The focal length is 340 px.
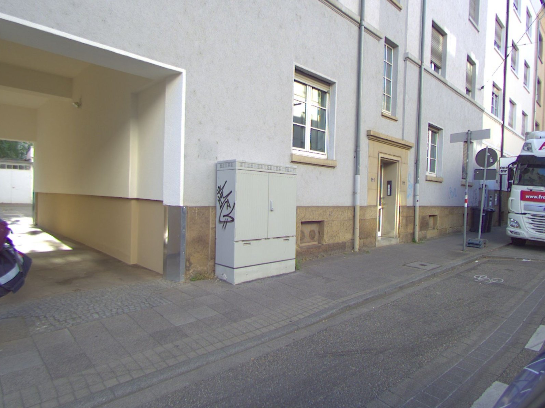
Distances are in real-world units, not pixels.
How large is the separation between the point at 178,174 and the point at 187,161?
0.24 m

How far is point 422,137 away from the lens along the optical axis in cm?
1102

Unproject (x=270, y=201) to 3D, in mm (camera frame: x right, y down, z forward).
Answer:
(-23, -35, 5595)

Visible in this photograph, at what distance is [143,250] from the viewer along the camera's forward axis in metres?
6.17

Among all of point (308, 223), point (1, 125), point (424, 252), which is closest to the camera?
point (308, 223)

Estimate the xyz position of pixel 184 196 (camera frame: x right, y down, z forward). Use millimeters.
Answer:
(-1341, -112, 5124)

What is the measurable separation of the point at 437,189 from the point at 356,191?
542 cm

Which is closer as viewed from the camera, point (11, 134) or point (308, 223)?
point (308, 223)

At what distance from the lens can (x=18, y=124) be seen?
38.7 ft

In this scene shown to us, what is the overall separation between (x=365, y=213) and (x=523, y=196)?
5911 mm

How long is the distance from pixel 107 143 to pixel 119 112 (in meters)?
0.83

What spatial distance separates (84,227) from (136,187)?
319 cm

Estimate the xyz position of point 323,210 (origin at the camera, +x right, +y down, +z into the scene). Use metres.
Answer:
(1.13, 0.13, 7.51)

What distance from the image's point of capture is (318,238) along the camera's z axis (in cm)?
769

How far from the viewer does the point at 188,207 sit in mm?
5119

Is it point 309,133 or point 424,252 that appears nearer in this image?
point 309,133

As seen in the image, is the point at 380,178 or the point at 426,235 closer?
the point at 380,178

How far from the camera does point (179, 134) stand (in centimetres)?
506

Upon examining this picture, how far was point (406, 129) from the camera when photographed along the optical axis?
10297mm

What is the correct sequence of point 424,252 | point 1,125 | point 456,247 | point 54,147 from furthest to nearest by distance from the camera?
point 1,125
point 54,147
point 456,247
point 424,252

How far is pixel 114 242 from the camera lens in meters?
6.88

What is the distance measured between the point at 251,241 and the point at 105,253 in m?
3.62

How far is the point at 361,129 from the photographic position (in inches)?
328
